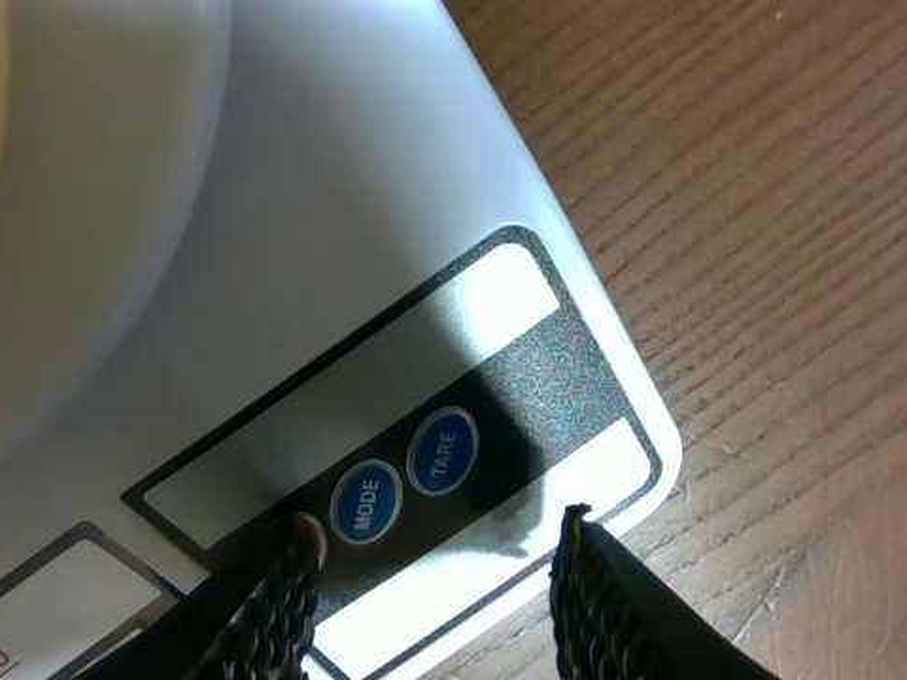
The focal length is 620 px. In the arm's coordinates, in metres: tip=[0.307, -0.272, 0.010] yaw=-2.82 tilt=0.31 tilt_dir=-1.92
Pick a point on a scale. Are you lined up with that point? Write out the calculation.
Scale: at (280, 322)
Spot straight below the gripper: (428, 544)
Error right in the picture ≈ -0.021 m
Error up in the picture ≈ 0.038 m
Picture right, in the arm's axes = (cos(yaw), sin(yaw)) = (cos(-2.82), sin(-2.82)) = (-0.949, -0.316)
Picture up, in the arm's axes = (-sin(yaw), cos(yaw)) = (0.316, -0.949)
Move = error right · picture right + error up · picture up = -0.021 · (-0.949, -0.316) + 0.038 · (0.316, -0.949) = (0.032, -0.029) m
Goal = tip + move = (0.307, -0.272) + (0.032, -0.029) = (0.339, -0.301) m
Length of the move = √(0.032² + (-0.029)²) = 0.043 m
Lined up (within 0.02 m)? 0.043 ≥ 0.02, so no
